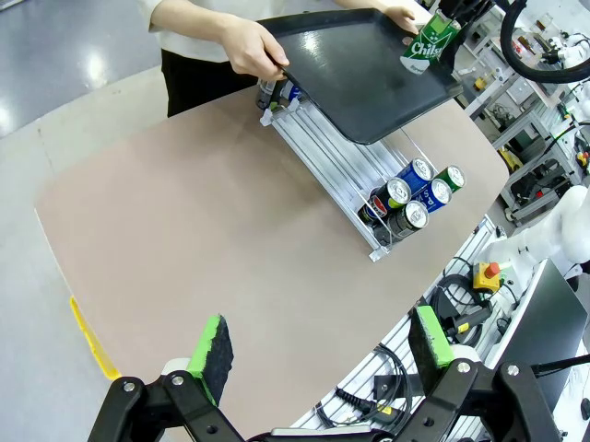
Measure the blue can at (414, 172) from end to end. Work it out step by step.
Physical span ≈ 5.0 cm
Edges: (407, 164), (425, 184)
Span in pixels = √((425 - 407)² + (184 - 164)²) = 27 px
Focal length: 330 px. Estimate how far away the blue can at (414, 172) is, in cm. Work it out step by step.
Distance from the camera = focal length · physical span / span in pixels = 330 · 5.0 / 27 = 61.1 cm
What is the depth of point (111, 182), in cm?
53.6
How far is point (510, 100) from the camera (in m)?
2.467
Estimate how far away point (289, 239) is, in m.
0.607
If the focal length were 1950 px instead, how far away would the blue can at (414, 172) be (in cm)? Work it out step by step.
Distance from the camera = focal length · physical span / span in pixels = 1950 · 5.0 / 27 = 361.1 cm
